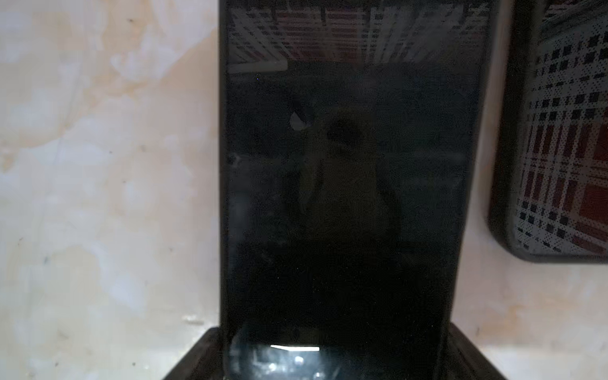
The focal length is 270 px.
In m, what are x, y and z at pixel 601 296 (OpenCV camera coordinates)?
(0.108, 0.036, 0.086)

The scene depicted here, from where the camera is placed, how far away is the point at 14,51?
0.093m

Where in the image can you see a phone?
(340, 168)

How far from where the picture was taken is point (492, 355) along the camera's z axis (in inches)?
3.68

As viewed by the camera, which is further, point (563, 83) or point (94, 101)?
point (94, 101)

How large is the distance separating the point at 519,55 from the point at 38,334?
0.185 meters

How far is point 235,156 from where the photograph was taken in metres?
0.081

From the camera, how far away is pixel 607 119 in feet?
0.230

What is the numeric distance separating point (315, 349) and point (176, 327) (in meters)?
0.053

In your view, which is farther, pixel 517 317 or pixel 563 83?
pixel 517 317

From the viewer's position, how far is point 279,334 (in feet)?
0.288

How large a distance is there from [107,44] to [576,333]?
18.6 cm

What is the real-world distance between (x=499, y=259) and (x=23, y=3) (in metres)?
0.170

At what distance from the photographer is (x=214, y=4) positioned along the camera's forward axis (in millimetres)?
84

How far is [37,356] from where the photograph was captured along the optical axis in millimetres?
109

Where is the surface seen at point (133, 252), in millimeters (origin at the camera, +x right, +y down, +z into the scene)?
(-59, 21, 99)

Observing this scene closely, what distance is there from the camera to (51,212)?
10.0cm
